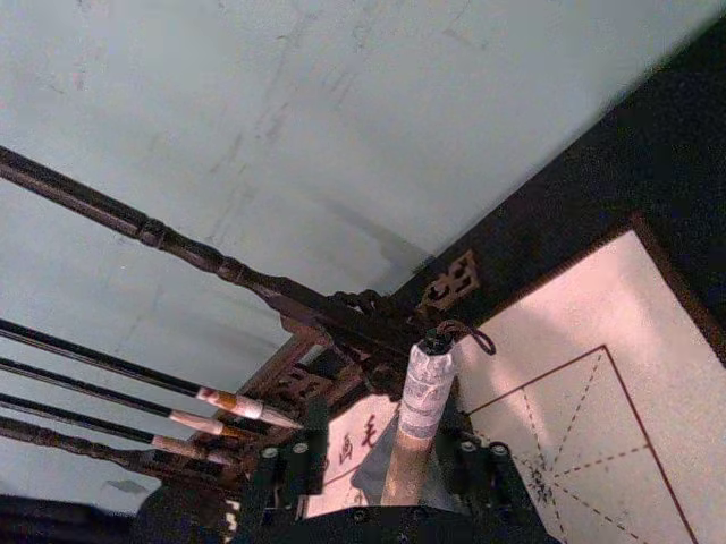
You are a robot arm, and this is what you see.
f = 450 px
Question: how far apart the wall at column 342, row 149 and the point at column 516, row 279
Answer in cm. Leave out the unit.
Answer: 14.7

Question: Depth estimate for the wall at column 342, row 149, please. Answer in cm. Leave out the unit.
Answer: 31.1

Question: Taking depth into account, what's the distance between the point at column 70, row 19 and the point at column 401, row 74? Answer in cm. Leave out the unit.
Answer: 18.9

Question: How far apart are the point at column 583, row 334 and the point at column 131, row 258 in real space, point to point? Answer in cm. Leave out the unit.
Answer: 35.4

